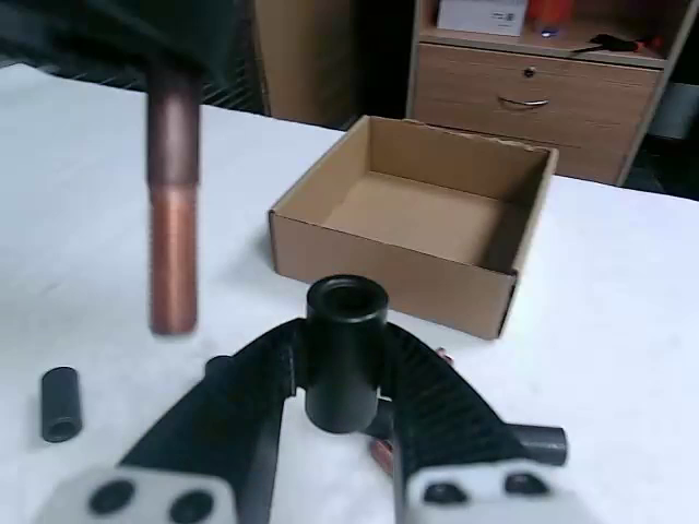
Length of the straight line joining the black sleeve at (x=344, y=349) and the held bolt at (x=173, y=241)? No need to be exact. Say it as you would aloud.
five centimetres
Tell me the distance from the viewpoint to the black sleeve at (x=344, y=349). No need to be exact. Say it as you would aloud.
twelve centimetres
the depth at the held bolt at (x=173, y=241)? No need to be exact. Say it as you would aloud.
ten centimetres
